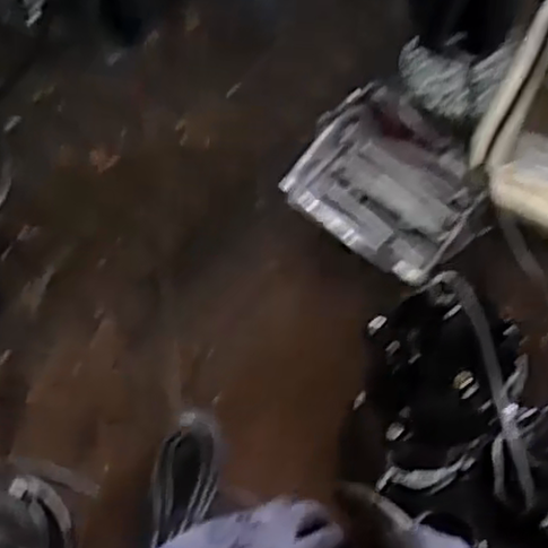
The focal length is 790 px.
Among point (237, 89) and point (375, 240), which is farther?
point (237, 89)

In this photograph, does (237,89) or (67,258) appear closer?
(67,258)

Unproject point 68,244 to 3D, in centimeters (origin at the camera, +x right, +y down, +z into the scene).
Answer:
(-20.6, -2.7, 81.5)

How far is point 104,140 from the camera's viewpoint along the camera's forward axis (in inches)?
34.49

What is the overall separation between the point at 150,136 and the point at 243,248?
0.170 meters

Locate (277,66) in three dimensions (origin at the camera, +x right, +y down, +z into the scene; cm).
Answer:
(0.5, -22.1, 89.5)

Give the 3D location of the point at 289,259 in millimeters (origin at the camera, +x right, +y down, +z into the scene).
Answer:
(16, -13, 808)

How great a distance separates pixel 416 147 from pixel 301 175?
13.2 cm

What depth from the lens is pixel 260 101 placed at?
88.5 centimetres

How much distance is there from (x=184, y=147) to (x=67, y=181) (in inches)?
5.02

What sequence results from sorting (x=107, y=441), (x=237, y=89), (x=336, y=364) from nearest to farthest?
1. (x=107, y=441)
2. (x=336, y=364)
3. (x=237, y=89)

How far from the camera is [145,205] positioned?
0.841 metres

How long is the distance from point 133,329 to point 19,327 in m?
0.110

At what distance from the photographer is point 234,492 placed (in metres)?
0.686

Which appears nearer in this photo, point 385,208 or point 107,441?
point 107,441

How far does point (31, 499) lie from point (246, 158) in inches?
16.43

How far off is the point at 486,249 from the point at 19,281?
46.2cm

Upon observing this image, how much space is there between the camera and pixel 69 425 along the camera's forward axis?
724 mm

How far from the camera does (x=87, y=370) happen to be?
2.470 feet

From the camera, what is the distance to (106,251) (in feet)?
2.670

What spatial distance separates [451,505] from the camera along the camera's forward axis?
627mm

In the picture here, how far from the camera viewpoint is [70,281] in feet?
2.621

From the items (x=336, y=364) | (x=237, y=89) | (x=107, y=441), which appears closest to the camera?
(x=107, y=441)
